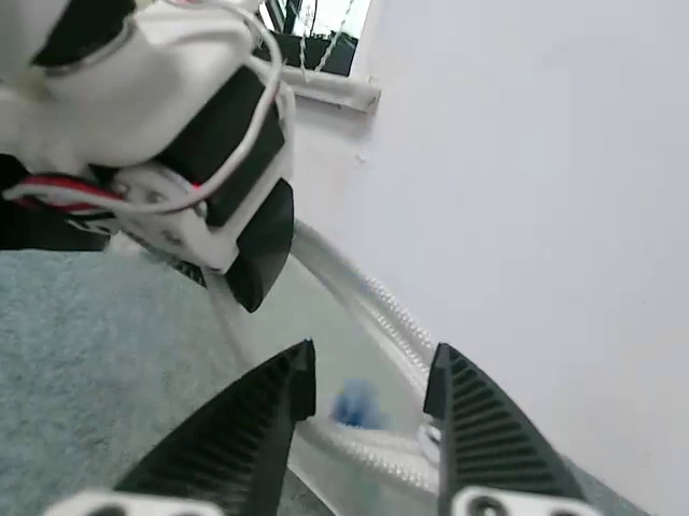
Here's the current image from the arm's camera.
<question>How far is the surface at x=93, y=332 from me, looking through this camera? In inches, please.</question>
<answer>The depth is 14.4 in.</answer>
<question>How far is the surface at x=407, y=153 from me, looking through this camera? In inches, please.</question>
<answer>The depth is 21.6 in.</answer>
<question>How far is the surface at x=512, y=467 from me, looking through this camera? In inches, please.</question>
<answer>The depth is 3.3 in.</answer>
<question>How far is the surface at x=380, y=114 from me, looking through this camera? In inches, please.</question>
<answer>The depth is 22.8 in.</answer>
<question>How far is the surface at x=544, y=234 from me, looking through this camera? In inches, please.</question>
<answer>The depth is 17.3 in.</answer>
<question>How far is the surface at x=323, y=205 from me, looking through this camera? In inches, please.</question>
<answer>The depth is 25.5 in.</answer>
